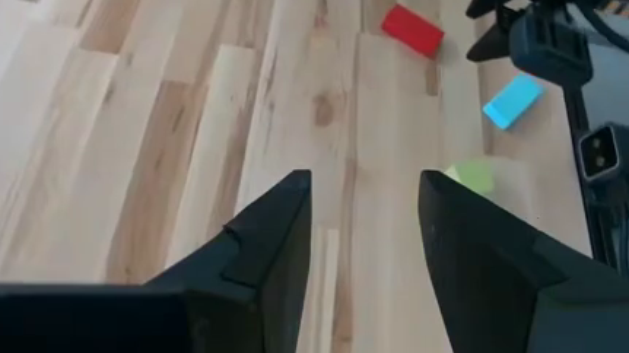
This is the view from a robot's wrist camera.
<question>Scanning the image from right to left, is the teal block at (517, 98) passed before the red bar block at (406, 26)?</question>
<answer>yes</answer>
<question>If you stood where the camera is, facing the same way, which way, left or right, would you turn your head to look straight at the teal block at (517, 98)?</question>
<answer>right</answer>
<question>After a horizontal flip of this photo, the gripper would be on which side of the red bar block at (406, 26): left or right?</question>
<answer>right</answer>
